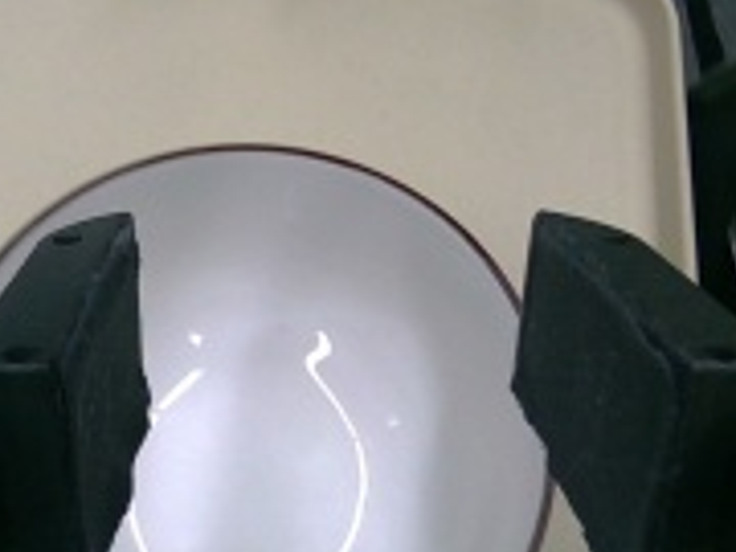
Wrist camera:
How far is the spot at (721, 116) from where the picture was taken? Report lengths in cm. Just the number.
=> 31.3
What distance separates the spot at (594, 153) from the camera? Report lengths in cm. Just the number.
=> 27.2
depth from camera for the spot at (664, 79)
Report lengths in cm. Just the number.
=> 28.0
